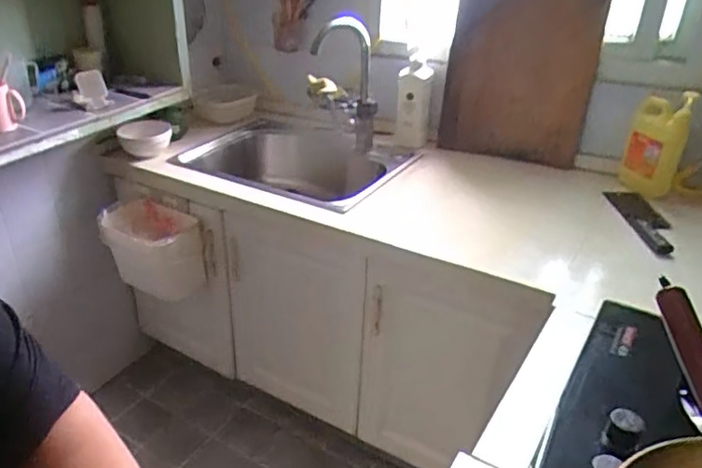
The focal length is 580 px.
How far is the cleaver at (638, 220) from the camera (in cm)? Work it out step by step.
Edges: (609, 191), (669, 256)
Real size ~ 18.4 cm
Size in the image = sqrt((669 - 609)**2 + (256 - 191)**2) = 88 px
Depth = focal length * real size / size in the image = 580 * 18.4 / 88 = 121.3 cm
